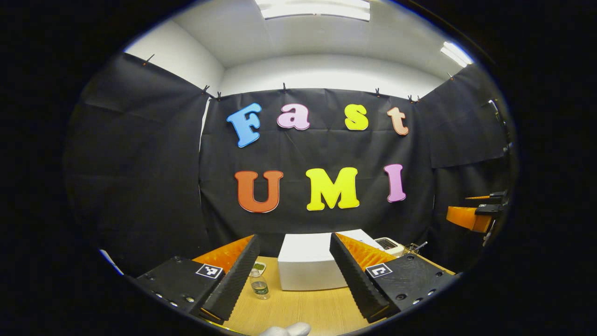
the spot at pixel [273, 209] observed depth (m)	0.846
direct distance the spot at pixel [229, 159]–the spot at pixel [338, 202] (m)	0.743
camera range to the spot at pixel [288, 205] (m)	0.854
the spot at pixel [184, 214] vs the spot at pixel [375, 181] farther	spot at pixel [375, 181]
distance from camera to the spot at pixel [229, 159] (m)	0.873
